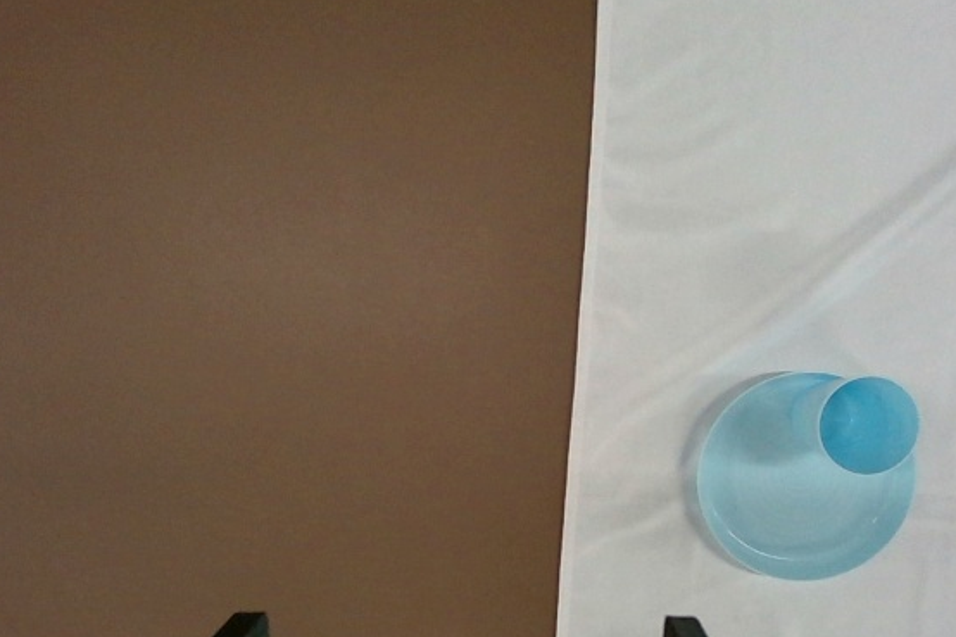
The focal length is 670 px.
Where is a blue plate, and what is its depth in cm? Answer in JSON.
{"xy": [780, 504], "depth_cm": 58.6}
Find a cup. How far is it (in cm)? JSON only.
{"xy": [867, 422], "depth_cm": 54.2}
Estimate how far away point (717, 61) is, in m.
0.554
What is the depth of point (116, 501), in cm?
62.9
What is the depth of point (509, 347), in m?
0.591
